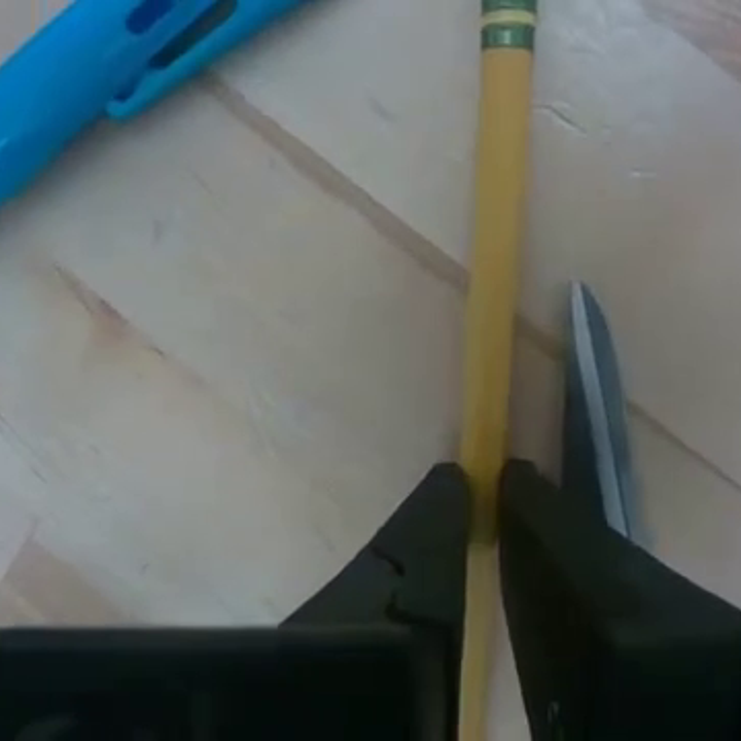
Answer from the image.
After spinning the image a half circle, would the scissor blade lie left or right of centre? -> left
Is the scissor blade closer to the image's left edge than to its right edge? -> no
